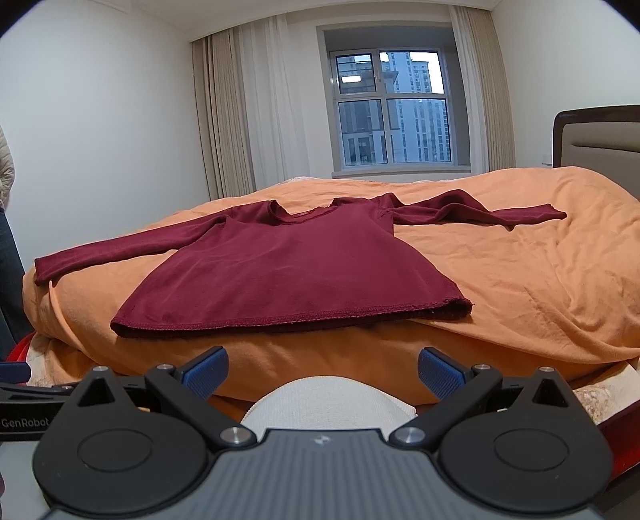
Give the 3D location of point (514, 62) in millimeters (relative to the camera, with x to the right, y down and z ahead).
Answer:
(1812, -2073, 1778)

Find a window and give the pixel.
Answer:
(390, 108)

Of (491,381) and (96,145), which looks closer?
(491,381)

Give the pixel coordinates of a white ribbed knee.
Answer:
(328, 404)

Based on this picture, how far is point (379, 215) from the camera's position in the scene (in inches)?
20.69

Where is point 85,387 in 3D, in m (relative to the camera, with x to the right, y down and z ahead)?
(-0.072, 0.032, 0.064)

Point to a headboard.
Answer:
(600, 140)

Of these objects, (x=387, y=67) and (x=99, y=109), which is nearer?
(x=99, y=109)

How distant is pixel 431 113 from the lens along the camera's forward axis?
2.96 m

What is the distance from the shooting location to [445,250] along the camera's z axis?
384 millimetres

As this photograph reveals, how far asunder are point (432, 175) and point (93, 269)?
291.3cm

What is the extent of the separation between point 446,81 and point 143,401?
12.906ft

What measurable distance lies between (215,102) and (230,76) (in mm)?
323

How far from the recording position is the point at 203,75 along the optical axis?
242.0 centimetres

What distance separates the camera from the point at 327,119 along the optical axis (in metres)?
2.64

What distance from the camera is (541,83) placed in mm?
1496

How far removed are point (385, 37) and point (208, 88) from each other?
205.5 centimetres

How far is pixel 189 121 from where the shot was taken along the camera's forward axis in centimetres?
243.8

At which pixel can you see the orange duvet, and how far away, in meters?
[520,280], 0.272 meters

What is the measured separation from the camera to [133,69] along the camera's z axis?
5.111 ft

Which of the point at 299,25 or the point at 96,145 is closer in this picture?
the point at 96,145
